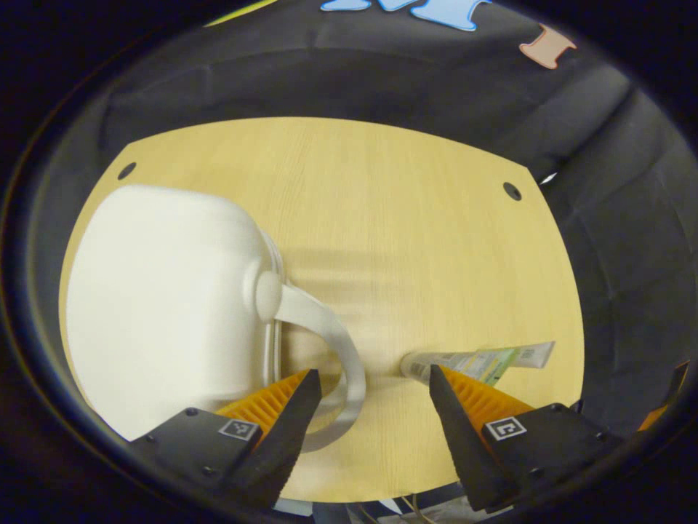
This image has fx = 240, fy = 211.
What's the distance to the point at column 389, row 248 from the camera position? The depth is 31.0 centimetres.
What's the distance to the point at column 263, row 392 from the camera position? The depth is 9.7 centimetres.
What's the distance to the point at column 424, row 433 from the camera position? The depth is 21.9 centimetres.
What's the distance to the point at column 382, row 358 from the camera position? The depth is 25.9 centimetres.
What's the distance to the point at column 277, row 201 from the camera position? The depth is 31.6 centimetres.
